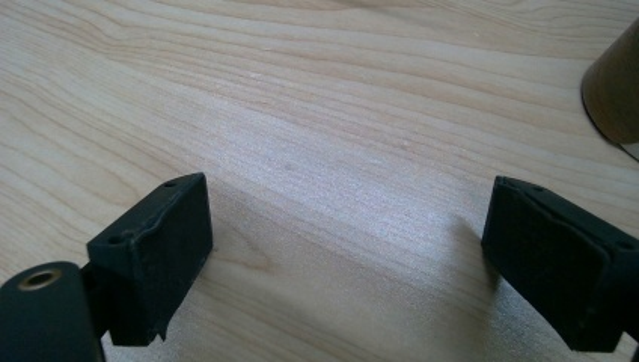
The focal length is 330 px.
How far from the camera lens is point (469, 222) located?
0.103 meters

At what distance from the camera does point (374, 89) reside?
0.127m

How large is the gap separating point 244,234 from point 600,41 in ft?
0.545

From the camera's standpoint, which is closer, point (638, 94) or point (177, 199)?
point (177, 199)

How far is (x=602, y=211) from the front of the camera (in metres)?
0.104

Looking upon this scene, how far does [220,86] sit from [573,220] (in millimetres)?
118

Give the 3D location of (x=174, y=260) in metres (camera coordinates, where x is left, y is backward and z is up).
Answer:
(0.031, -0.070, -0.017)

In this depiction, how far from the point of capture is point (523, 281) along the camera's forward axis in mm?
75

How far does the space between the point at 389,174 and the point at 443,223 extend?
0.023 meters

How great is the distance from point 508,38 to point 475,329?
0.120 m

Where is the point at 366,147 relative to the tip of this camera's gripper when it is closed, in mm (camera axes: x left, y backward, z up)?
(-8, -3, 18)

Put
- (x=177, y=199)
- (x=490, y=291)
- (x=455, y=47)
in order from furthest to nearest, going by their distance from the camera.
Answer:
1. (x=455, y=47)
2. (x=490, y=291)
3. (x=177, y=199)

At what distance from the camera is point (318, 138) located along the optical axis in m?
0.117

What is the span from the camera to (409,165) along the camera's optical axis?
0.367 feet

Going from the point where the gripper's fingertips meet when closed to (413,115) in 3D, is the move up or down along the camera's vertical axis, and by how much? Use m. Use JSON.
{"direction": "up", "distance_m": 0.031}

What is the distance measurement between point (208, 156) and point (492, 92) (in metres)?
0.109

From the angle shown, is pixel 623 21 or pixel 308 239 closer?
pixel 308 239

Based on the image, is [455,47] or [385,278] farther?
[455,47]

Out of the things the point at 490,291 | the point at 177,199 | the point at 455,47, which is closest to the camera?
the point at 177,199

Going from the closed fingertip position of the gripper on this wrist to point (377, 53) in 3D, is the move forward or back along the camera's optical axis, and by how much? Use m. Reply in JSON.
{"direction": "forward", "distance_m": 0.023}

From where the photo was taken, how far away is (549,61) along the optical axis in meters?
0.134

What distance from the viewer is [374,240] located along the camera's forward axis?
10.0cm

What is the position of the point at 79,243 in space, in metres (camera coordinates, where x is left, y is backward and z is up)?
(0.074, -0.100, -0.019)

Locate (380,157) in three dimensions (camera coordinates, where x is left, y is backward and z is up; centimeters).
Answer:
(-2.1, -11.3, 0.8)

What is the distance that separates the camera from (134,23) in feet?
0.474

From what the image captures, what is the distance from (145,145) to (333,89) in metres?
0.072

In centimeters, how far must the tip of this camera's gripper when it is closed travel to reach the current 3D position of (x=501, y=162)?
5.5
